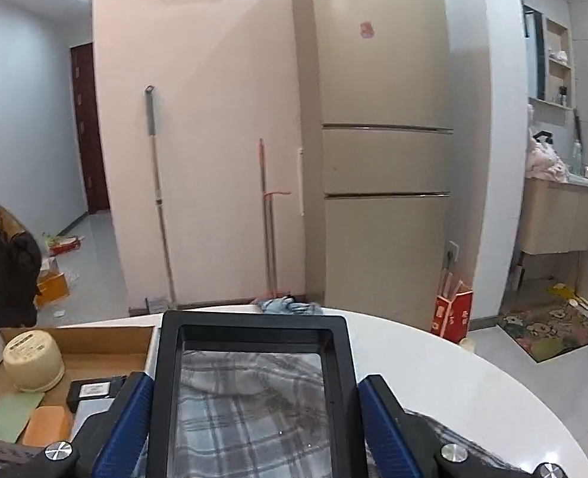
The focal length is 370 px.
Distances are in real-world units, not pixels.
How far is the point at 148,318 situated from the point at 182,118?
1.296 meters

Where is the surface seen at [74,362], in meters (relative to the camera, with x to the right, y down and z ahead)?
(-0.262, 0.144, 0.362)

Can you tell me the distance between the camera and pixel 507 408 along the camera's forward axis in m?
0.309

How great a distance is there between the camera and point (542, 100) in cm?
177.3

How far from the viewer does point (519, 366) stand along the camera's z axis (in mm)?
1391

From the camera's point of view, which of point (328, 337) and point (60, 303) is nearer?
point (328, 337)

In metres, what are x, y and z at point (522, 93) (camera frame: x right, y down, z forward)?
(1.049, -0.687, 1.331)

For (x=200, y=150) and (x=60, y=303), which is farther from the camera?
(x=60, y=303)

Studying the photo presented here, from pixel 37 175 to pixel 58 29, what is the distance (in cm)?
187.6

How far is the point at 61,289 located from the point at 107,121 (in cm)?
120.6

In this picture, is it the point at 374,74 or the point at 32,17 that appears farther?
the point at 32,17

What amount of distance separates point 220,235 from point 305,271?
458 millimetres

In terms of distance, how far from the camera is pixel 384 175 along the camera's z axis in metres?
1.290

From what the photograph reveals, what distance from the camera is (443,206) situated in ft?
4.490

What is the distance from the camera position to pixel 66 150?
3488mm

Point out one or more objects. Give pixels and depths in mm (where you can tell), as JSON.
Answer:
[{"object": "clear pane", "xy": [254, 411]}, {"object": "orange block", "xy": [49, 425], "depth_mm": 249}, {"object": "cardboard box", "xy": [112, 345], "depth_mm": 383}, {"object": "cream container", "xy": [32, 363], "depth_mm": 298}, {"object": "green card", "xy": [10, 411], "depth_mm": 267}, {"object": "white round table", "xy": [492, 381], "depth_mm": 352}]

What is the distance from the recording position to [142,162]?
1584 millimetres

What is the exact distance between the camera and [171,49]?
145.2cm
